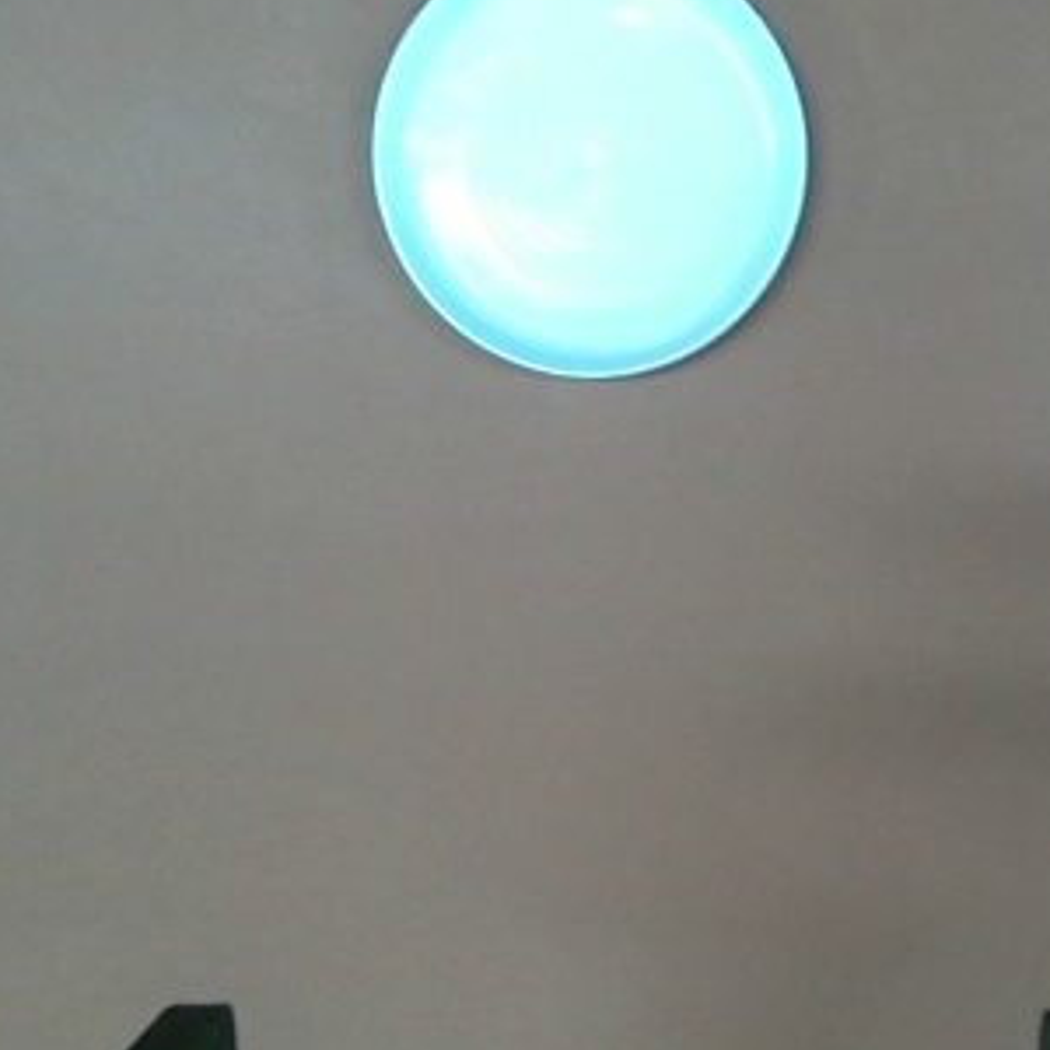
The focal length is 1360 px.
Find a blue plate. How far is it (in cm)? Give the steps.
Location: (589, 106)
Endpoints: (376, 154), (806, 154)
Span in pixels = 806 - 376 = 430 px
True span ~ 18.5 cm
Distance from the camera = focal length * true span / span in pixels = 1360 * 18.5 / 430 = 58.5 cm
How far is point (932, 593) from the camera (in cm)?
63.3
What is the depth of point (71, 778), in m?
0.643
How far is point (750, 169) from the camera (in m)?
0.588
